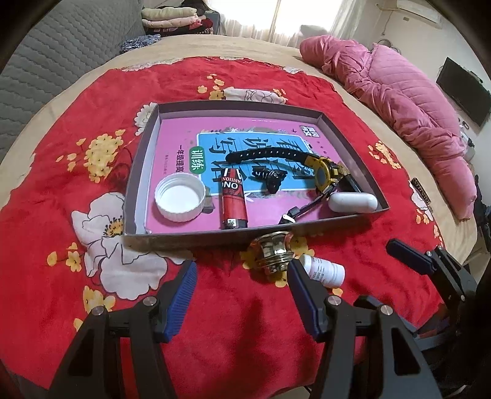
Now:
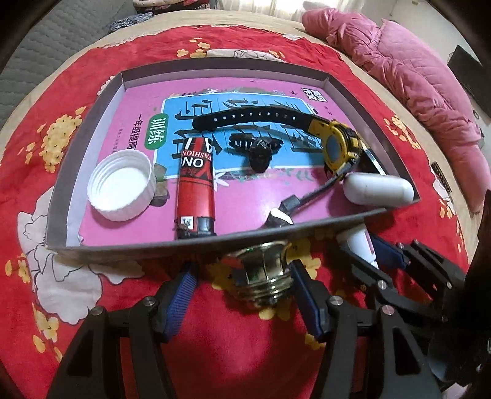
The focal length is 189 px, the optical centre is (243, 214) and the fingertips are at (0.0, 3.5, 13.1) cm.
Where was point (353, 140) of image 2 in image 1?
[334, 170]
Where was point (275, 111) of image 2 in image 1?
[282, 150]
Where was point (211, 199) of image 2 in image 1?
[244, 209]
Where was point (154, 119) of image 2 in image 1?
[193, 150]
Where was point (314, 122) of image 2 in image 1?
[308, 158]
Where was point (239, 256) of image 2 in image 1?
[258, 240]
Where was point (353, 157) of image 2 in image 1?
[334, 182]
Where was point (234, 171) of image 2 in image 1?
[256, 192]
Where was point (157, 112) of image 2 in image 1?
[194, 145]
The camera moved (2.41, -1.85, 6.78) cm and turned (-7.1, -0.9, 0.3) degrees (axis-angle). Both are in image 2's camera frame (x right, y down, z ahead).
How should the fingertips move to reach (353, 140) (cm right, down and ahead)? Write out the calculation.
Same point in image 1: (334, 170)
Lens distortion: too large to triangulate
Estimated depth ≈ 11.4 cm
Right of the camera ≈ 8.1 cm
Down from the camera ≈ -5.5 cm
From the fingertips = (right, down, depth) - fingertips = (8.1, -5.5, 11.4) - (0.0, 3.5, 13.1) = (8.1, -9.0, -1.7) cm
Between the fingers? no
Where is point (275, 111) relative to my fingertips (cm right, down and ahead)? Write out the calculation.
Same point in image 1: (282, 150)
Lens distortion: too large to triangulate
Estimated depth ≈ 14.4 cm
Right of the camera ≈ 2.8 cm
Down from the camera ≈ -8.9 cm
From the fingertips = (right, down, depth) - fingertips = (2.8, -8.9, 14.4) - (0.0, 3.5, 13.1) = (2.8, -12.4, 1.3) cm
Between the fingers? no
